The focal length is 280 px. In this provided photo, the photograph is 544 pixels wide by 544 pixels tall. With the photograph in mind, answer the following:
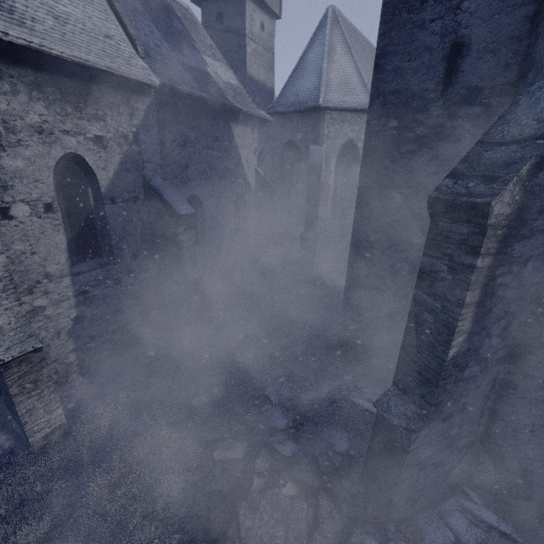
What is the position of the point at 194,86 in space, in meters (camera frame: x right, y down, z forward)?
(-2.51, -6.06, 9.10)

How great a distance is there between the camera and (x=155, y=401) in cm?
617

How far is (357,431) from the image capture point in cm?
543

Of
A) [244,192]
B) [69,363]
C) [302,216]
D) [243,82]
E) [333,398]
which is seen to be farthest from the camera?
[243,82]

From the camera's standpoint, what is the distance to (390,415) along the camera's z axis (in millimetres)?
3669

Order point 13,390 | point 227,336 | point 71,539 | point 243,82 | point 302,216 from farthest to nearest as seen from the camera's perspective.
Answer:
point 243,82 → point 302,216 → point 227,336 → point 13,390 → point 71,539

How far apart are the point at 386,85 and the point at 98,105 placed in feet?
20.8

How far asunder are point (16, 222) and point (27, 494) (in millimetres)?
4782

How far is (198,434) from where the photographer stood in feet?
17.9

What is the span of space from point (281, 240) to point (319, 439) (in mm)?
10446

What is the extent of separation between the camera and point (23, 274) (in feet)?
19.0

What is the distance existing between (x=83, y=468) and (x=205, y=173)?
8.96 m

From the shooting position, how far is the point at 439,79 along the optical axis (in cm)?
510

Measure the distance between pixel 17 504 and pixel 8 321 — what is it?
276 cm

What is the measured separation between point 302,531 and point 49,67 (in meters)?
9.12

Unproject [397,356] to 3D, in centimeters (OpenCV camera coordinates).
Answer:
(313, 210, 694)

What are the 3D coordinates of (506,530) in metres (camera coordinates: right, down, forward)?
(3.43, 3.77, 4.06)

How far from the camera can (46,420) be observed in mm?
5380

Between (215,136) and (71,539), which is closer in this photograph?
(71,539)

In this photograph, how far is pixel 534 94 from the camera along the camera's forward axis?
2.90m

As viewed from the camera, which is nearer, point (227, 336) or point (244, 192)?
point (227, 336)

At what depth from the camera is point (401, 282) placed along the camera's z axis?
6405mm
